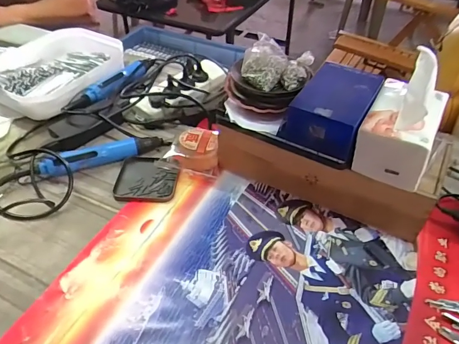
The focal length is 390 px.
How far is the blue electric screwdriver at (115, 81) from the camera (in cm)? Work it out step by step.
Opposite edges: (64, 110), (155, 59)
Physical size across the line of sight ≈ 21.8 cm
Size in the image = sqrt((155 - 64)^2 + (110 - 59)^2) = 104 px
Depth = focal length * physical size / size in the image = 390 * 21.8 / 104 = 81.8 cm
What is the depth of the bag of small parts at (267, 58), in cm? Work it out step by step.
Opposite edges: (277, 43), (249, 83)
Physical size across the line of sight ≈ 7.1 cm
Size in the image = sqrt((277 - 249)^2 + (83 - 43)^2) = 49 px
Depth = focal length * physical size / size in the image = 390 * 7.1 / 49 = 56.5 cm
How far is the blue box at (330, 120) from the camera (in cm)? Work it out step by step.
Opposite edges: (346, 66), (312, 152)
Physical size across the line of sight ≈ 13.0 cm
Size in the image = sqrt((346 - 312)^2 + (152 - 66)^2) = 92 px
Depth = focal length * physical size / size in the image = 390 * 13.0 / 92 = 55.1 cm
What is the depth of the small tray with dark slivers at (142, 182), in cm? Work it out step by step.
Opposite edges: (116, 179), (178, 179)
Physical size across the line of sight ≈ 10.7 cm
Size in the image = 178 - 116 = 62 px
Depth = focal length * physical size / size in the image = 390 * 10.7 / 62 = 67.3 cm
